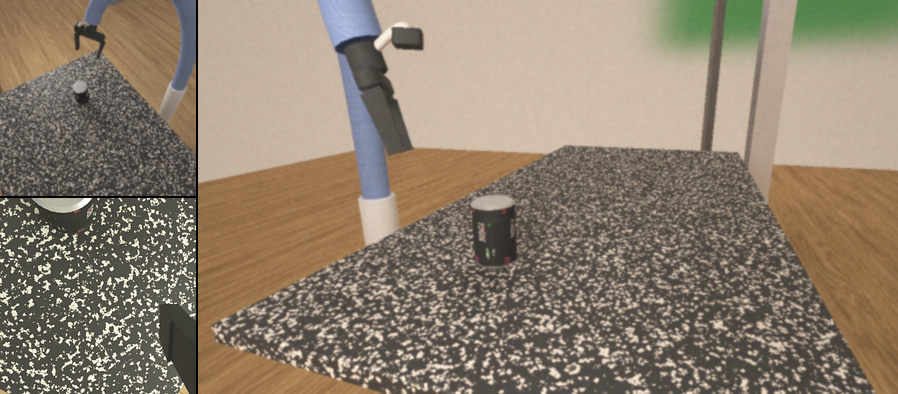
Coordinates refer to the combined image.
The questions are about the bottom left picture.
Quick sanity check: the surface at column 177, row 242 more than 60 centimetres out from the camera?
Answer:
No.
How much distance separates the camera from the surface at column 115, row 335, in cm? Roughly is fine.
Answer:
~35 centimetres.
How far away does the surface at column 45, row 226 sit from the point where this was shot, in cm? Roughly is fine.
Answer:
~34 centimetres.
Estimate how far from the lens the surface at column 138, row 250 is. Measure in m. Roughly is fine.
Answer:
~0.35 metres.
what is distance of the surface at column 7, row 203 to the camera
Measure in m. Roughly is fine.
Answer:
~0.33 metres.
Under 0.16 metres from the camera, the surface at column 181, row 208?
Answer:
No.
